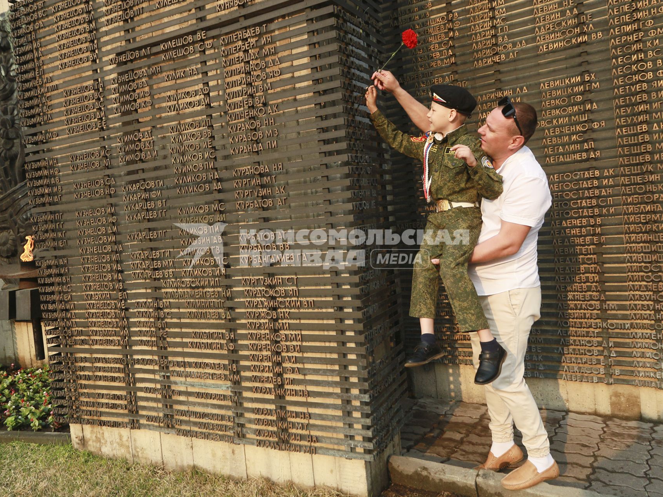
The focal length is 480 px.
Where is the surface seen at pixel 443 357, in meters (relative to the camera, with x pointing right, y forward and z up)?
(1.24, 5.38, -1.20)

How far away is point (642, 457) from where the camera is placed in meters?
3.87

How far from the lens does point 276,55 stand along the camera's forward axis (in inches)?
149

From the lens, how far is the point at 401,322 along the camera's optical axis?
444cm

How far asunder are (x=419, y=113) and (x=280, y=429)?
2.85 m

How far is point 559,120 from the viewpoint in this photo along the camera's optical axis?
4.57 meters

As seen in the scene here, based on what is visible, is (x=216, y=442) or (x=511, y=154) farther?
(x=216, y=442)

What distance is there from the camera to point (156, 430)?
15.4ft

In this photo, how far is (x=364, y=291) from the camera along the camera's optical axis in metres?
3.73

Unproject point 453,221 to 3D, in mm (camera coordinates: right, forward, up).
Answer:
(874, 3499, 192)

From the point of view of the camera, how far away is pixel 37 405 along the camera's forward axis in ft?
21.1

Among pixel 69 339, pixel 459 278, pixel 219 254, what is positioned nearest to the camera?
pixel 459 278

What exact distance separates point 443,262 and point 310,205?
1.10 metres

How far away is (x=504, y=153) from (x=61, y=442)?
5529mm

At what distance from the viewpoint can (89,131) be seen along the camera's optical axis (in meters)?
4.72

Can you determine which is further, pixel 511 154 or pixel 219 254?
pixel 219 254

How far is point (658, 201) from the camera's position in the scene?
427 cm

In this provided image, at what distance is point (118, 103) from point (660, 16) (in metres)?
4.85

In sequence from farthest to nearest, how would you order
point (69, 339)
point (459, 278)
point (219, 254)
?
point (69, 339)
point (219, 254)
point (459, 278)

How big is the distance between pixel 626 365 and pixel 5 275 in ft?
27.5

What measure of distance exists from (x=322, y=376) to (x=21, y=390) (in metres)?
5.64

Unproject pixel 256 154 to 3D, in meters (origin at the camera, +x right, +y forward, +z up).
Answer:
(-0.61, 3.91, 0.76)
